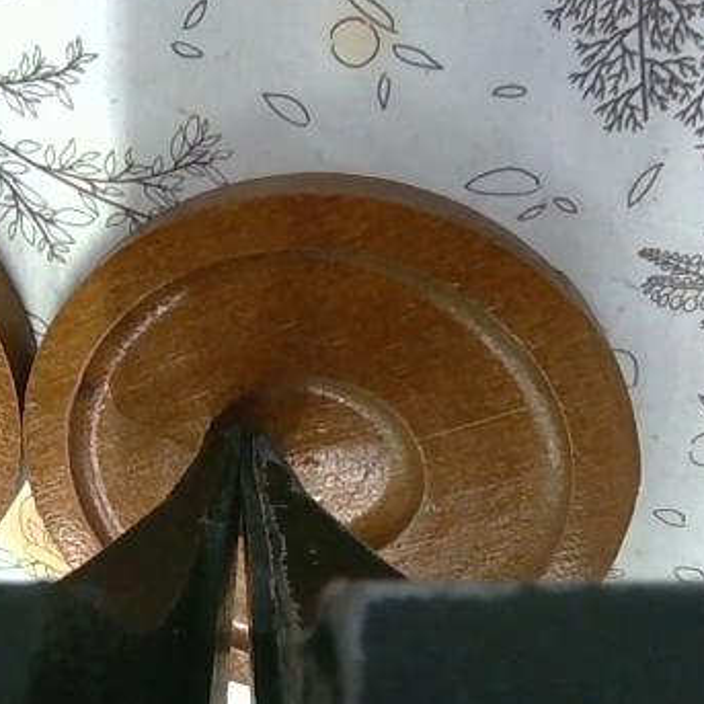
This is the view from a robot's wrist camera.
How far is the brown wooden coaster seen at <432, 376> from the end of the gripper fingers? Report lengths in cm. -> 3.7 cm
